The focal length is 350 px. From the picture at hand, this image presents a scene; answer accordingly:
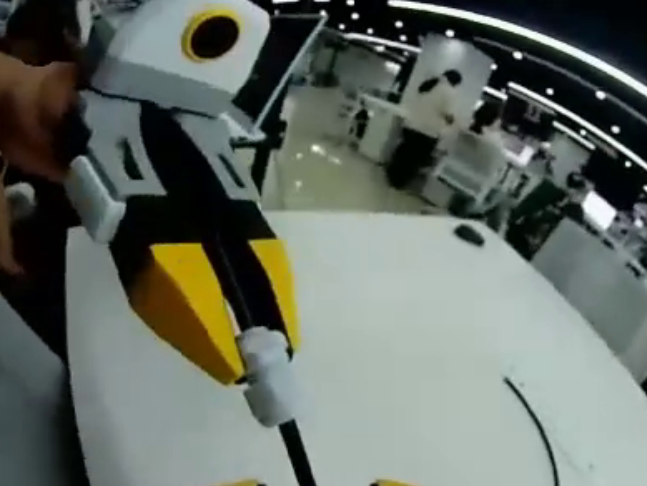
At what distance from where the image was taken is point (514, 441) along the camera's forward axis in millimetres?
379

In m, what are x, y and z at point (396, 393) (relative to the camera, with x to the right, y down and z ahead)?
(0.092, 0.181, 0.396)

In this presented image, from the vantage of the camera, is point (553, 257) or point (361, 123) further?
point (361, 123)

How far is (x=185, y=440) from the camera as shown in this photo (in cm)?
26.2

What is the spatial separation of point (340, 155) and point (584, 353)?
3.758m

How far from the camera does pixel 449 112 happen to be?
3.257 meters

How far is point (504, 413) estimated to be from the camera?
1.382 feet

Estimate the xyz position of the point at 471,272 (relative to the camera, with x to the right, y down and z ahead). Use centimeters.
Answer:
(35.2, 5.7, 78.5)

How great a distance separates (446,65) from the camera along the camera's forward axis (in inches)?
197.20

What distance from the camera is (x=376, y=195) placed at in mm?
3424

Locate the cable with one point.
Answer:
(305,475)

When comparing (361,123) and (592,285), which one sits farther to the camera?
(361,123)

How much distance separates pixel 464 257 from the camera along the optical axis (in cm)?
84.2

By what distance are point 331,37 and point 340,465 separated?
6.496 meters

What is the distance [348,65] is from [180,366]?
20.251ft

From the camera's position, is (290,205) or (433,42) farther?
(433,42)

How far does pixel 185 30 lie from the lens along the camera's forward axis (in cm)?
11.5

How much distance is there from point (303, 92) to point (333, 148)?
1714mm
